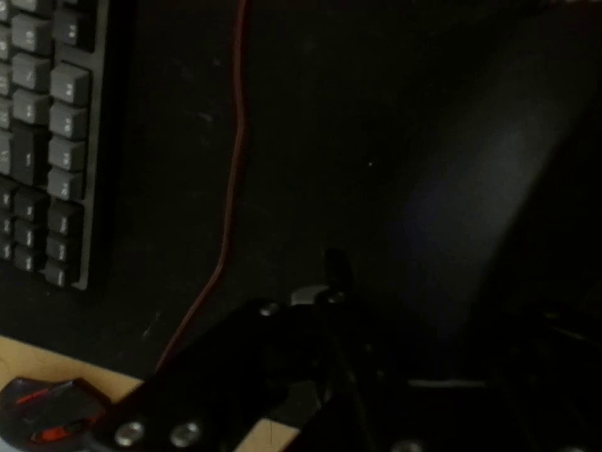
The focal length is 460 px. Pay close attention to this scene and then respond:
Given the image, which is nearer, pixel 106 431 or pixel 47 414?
pixel 106 431

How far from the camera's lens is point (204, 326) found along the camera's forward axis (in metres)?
0.326

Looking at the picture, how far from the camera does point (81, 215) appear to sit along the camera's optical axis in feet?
0.914

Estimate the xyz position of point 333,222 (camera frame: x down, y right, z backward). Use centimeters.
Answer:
(-0.2, 1.9, -27.2)

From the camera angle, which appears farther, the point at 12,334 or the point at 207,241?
the point at 12,334

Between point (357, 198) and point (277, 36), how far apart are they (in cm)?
9.6

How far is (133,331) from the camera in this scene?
0.341 meters

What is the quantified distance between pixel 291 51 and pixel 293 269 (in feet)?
0.424

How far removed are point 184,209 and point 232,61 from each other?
9.6 centimetres

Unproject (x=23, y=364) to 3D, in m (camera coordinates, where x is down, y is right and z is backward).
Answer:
(0.116, -0.233, -0.385)

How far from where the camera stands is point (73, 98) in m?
0.247

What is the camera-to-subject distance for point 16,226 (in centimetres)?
28.9

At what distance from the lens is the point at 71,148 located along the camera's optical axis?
0.848 feet

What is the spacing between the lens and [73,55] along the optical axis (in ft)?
0.804

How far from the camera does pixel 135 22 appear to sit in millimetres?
243

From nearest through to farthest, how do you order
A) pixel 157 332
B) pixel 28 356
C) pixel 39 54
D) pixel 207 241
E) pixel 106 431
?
pixel 106 431 → pixel 39 54 → pixel 207 241 → pixel 157 332 → pixel 28 356

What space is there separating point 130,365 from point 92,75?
22.2cm

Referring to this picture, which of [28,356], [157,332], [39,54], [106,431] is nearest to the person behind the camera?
[106,431]

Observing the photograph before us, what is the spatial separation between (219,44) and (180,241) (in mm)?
125

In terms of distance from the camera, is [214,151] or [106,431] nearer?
[106,431]

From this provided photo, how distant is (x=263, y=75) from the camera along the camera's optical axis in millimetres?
243

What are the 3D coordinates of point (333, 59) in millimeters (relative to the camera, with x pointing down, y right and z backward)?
(-84, 17, -234)

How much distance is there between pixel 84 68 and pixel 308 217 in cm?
14.7
